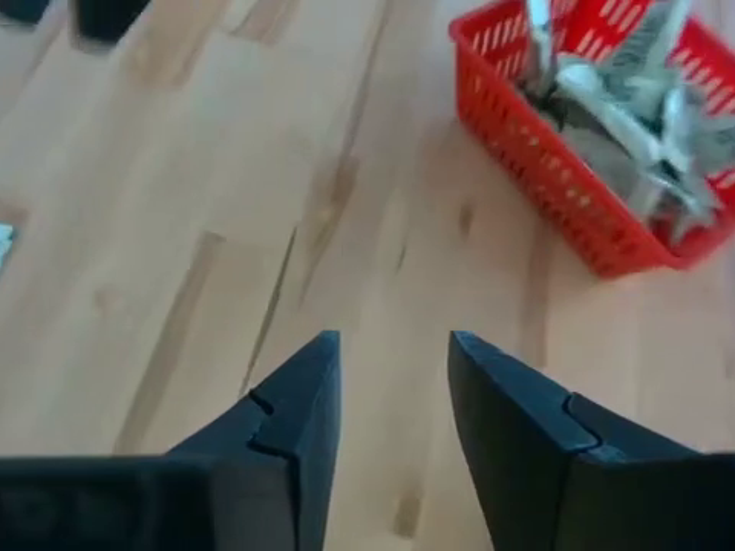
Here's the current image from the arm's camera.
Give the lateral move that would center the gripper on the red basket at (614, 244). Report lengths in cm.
Estimate: 10.2 cm to the right.
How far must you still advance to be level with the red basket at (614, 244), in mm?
Roughly 114 mm.
